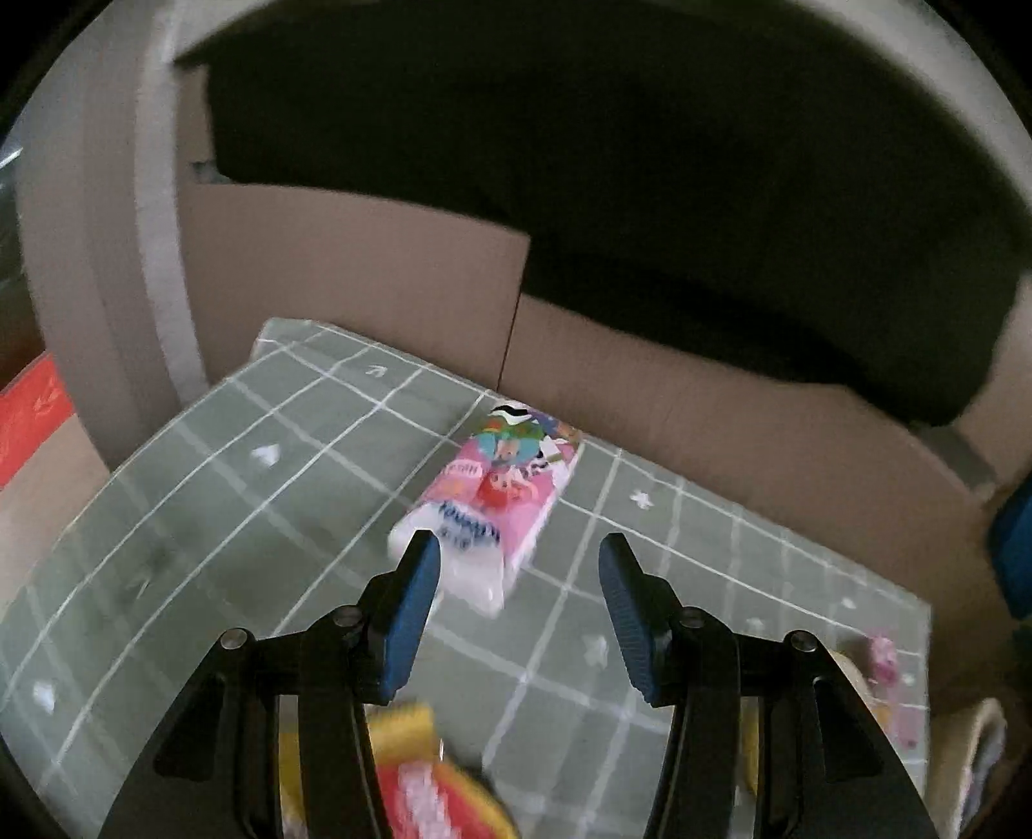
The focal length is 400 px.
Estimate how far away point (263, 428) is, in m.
0.192
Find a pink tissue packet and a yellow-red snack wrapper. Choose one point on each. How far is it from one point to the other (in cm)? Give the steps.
Pink tissue packet: pixel (493, 506), depth ≈ 16.8 cm
Yellow-red snack wrapper: pixel (418, 768), depth ≈ 9.3 cm
Offset in the image plane ≈ 8.2 cm
Depth offset = 16.8 − 9.3 = 7.5 cm
Total distance = √(offset in the image plane² + depth offset²) = √(8.2² + 7.5²) = 11.1 cm
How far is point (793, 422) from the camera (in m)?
0.199
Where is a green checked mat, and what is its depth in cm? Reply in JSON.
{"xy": [258, 491], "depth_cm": 16.5}
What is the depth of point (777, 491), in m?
0.228
